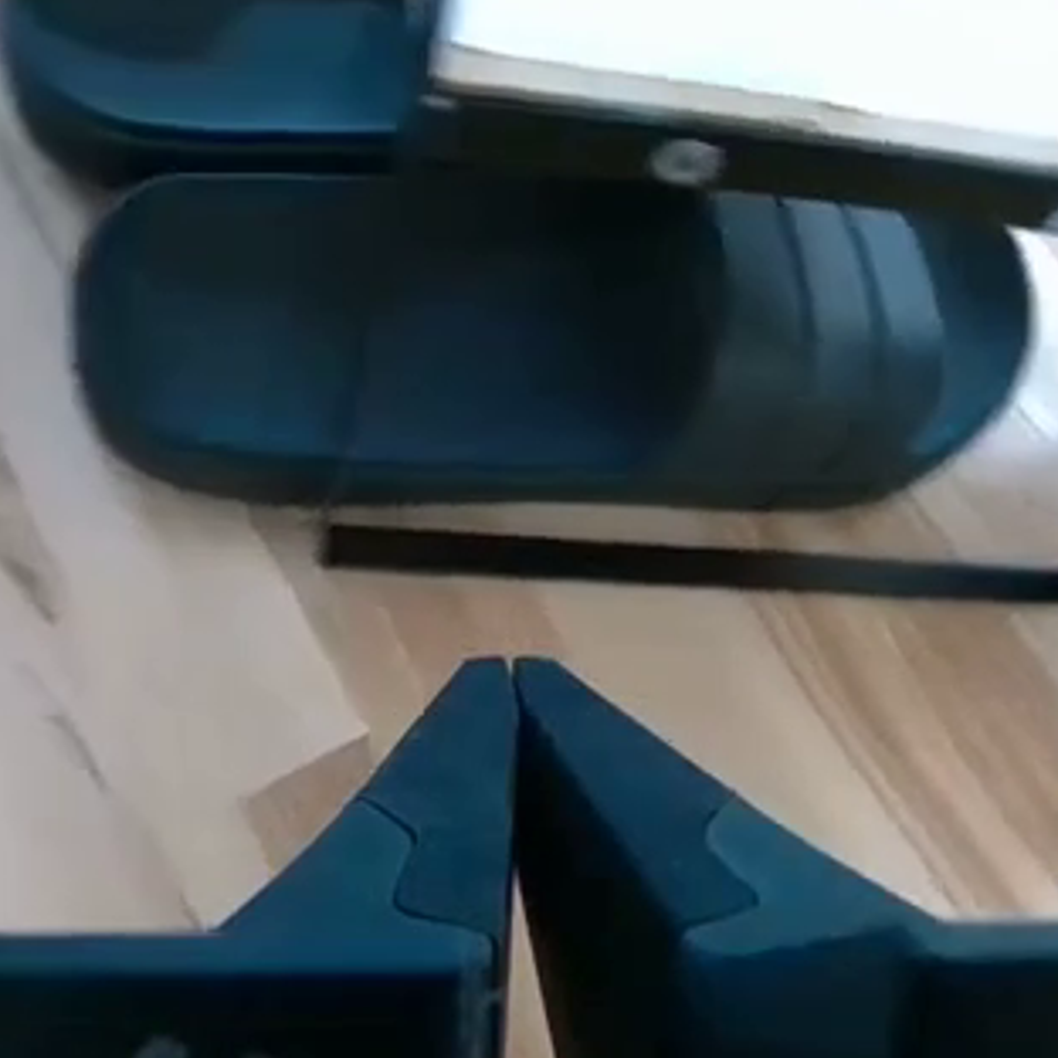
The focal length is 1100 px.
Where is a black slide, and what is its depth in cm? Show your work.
Location: (439, 337)
Edges: (75, 336), (1025, 344)
Size in the image = √((1025 − 75)² + (344 − 336)²) = 950 px
Real size ≈ 24.6 cm
Distance from the camera = focal length × real size ÷ size in the image = 1100 × 24.6 ÷ 950 = 28.5 cm
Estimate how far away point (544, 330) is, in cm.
27.5
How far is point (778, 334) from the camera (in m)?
0.243
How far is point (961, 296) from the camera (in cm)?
29.7
